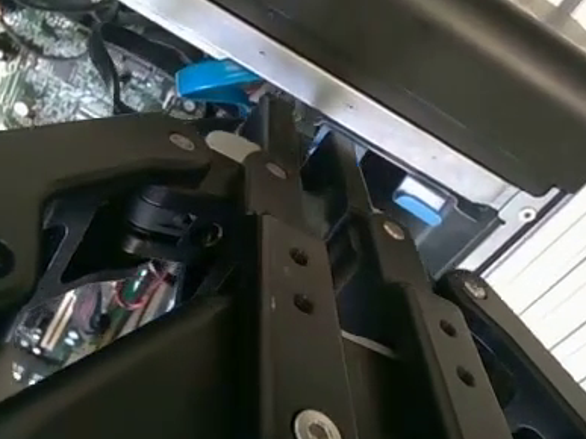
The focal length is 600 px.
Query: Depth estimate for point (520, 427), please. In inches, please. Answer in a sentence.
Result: The camera is 4.1 inches from point (520, 427).
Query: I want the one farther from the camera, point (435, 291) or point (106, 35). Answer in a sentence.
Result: The farther one is point (106, 35).
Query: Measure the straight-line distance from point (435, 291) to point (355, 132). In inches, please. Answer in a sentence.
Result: It comes to 2.6 inches.
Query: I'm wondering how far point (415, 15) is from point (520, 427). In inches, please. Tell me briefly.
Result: Just about 3.8 inches.
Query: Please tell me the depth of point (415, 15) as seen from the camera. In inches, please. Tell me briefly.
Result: Roughly 5.8 inches from the viewpoint.
